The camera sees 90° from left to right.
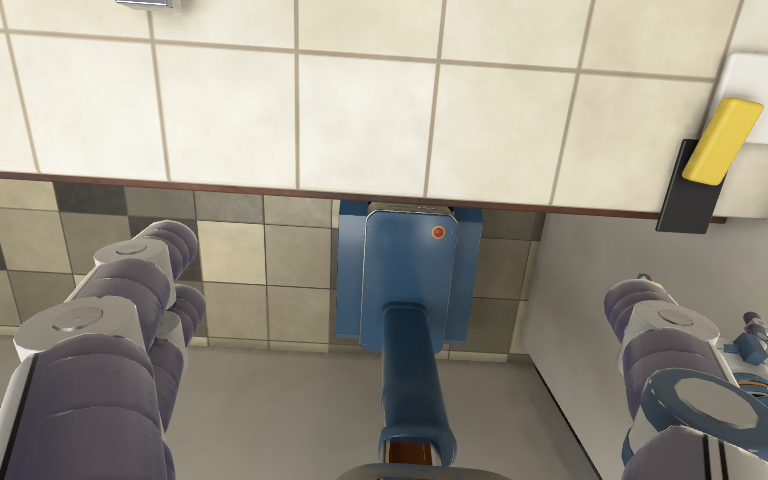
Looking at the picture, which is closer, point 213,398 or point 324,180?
point 324,180

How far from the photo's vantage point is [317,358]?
1756 millimetres

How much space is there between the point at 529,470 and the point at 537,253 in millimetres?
813

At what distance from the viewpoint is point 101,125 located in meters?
0.630

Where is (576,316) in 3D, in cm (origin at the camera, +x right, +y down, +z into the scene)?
(65.0, 25.8, 130.1)

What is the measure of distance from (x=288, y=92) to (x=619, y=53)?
51.8 cm

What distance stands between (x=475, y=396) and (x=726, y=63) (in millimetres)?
1360

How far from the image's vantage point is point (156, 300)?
8.7cm

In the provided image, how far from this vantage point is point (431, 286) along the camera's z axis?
4.575 ft

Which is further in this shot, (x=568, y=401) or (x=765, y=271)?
(x=568, y=401)

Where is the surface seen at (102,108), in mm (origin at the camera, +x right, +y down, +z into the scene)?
(-454, -212, 621)

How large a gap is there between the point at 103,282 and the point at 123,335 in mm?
20

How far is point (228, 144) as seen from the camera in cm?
63.9

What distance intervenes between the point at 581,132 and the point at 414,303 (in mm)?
900

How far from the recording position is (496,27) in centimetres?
58.3

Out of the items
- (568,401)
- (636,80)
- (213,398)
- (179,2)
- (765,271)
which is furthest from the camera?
(213,398)

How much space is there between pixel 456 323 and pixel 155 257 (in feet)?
4.910

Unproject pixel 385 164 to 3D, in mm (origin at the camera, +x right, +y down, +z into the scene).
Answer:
(3, -127, 649)

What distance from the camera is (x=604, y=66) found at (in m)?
0.600

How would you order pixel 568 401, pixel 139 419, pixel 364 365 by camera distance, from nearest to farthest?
1. pixel 139 419
2. pixel 568 401
3. pixel 364 365

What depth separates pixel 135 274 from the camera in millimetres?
88

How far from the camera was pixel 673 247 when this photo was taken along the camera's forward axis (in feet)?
2.935

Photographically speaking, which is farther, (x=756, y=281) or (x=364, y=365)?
(x=364, y=365)
